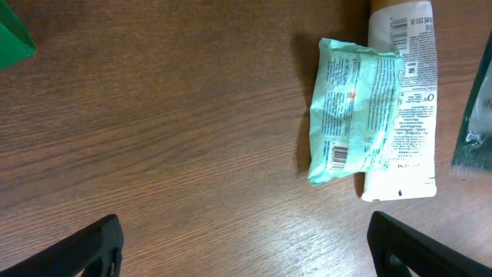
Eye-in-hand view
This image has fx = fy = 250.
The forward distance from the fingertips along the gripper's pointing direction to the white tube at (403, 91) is 152 mm.
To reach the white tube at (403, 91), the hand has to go right.
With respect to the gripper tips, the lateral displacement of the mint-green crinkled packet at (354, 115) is 93 mm right.
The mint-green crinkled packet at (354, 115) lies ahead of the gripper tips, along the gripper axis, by 131 mm.
